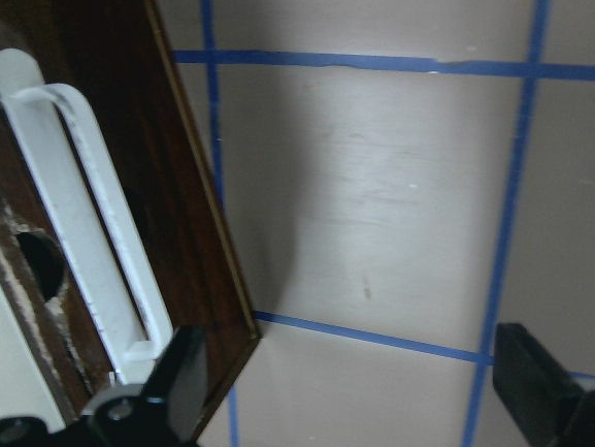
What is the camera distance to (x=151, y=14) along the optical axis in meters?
0.370

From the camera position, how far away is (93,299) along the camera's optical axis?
0.917ft

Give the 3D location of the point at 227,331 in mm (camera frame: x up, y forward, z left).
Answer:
(-93, 417, 60)

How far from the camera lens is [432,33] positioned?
0.329m

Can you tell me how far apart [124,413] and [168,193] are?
28.0cm

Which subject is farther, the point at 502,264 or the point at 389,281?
the point at 389,281

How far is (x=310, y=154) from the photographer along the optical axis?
0.390 m

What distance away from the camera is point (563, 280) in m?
0.364

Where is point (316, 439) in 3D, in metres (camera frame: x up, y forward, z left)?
(-0.225, 0.506, -0.019)

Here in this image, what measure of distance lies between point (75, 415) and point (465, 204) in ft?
0.963

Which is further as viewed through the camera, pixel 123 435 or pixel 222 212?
pixel 222 212

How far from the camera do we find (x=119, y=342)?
0.293 m

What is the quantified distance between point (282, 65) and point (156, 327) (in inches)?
8.40

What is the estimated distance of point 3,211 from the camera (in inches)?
9.50

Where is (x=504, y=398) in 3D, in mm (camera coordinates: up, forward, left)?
(-50, 136, -59)

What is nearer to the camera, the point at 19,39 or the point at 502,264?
the point at 19,39

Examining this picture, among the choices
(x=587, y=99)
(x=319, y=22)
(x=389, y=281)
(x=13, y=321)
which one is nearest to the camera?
(x=13, y=321)

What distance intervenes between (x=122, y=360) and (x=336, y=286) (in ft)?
0.644

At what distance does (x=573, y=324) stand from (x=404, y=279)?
13.5cm

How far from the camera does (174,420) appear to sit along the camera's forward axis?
0.114 m

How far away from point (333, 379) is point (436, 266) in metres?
0.159

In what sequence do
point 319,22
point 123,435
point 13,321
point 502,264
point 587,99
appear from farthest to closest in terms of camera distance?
1. point 502,264
2. point 319,22
3. point 587,99
4. point 13,321
5. point 123,435

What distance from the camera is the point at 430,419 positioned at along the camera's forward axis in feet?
1.482
